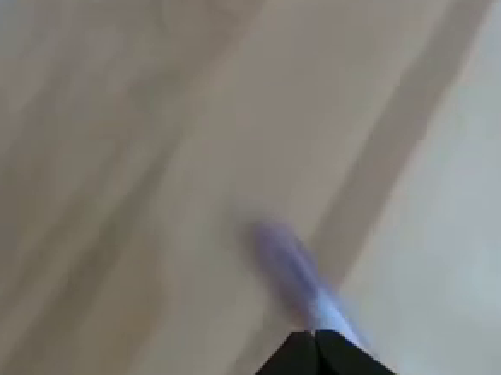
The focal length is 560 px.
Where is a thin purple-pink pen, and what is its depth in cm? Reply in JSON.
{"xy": [298, 274], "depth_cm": 14.8}
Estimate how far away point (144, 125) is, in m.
0.13
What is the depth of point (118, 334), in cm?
13.0
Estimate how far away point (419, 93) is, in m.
0.16
